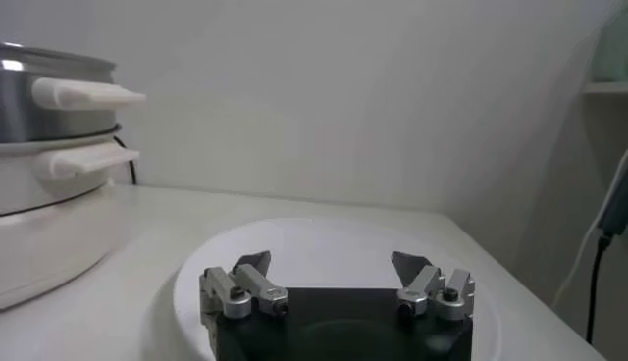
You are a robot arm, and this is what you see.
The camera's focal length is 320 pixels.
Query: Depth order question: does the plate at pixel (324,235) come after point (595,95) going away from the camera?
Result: No
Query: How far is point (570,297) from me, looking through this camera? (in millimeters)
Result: Depth: 587 millimeters.
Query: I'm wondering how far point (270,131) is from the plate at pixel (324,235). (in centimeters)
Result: About 25.3 centimeters.
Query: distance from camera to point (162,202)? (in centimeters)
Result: Roughly 56.5 centimeters.
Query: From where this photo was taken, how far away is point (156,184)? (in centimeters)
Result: About 64.7 centimeters from the camera.
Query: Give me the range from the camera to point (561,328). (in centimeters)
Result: Estimated at 33.4 centimeters.
